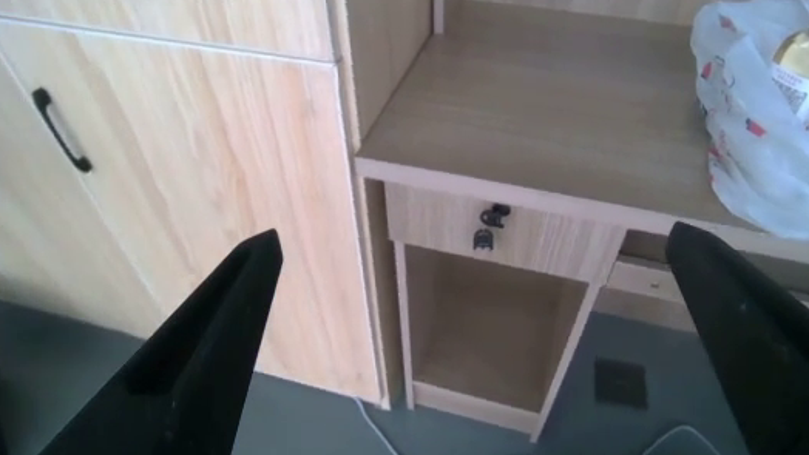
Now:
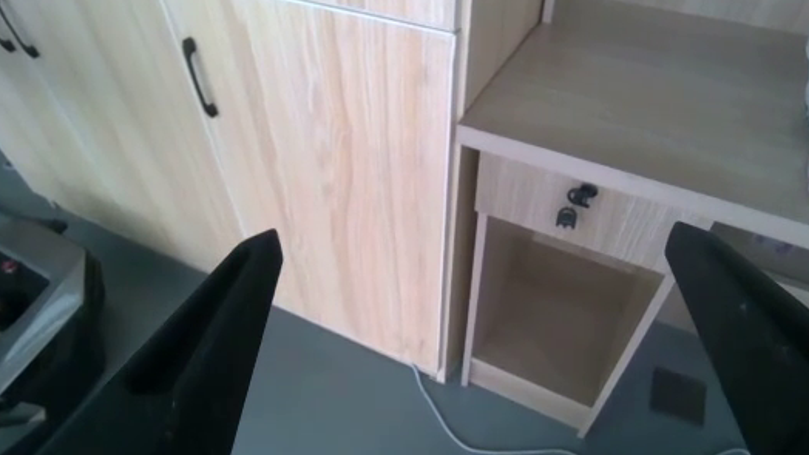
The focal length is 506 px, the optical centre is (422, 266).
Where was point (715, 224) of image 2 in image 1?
[629, 231]
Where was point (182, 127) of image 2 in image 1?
[54, 184]
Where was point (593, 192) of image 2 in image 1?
[506, 211]
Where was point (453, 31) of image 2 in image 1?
[333, 61]
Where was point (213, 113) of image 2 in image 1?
[86, 167]
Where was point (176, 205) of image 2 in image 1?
[67, 267]
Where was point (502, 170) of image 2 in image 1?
[410, 198]
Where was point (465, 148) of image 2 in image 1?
[368, 180]
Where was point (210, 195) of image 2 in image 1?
[103, 252]
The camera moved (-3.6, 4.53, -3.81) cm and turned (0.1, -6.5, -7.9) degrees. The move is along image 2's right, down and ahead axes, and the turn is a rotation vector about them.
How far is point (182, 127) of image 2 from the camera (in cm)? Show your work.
In image 1: (54, 184)
Lens distortion: small
Without the rotation = (54, 184) rotated by (-0.1, 6.5, 7.9) degrees = (149, 148)
Parallax in x = 149 - 182 = -33 px
Pixels from centre = 149 - 422 = -273 px
Depth = (focal length * move right - pixels from centre * move ahead) / parallax = (506 * (-3.6) - (-273) * (-3.81)) / (-33) = (-1821.6 - 1040.13) / (-33) = -2861.73 / (-33) = 86.7 cm
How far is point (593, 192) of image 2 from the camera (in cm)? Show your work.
In image 1: (506, 211)
Lens distortion: small
Without the rotation = (506, 211) rotated by (-0.1, 6.5, 7.9) degrees = (573, 227)
Parallax in y = 227 - 192 = 35 px
Pixels from centre = 227 - 266 = -39 px
Depth = (focal length * move down - pixels from centre * move ahead) / parallax = (506 * 4.53 - (-39) * (-3.81)) / 35 = (2292.18 - 148.59) / 35 = 2143.59 / 35 = 61.2 cm
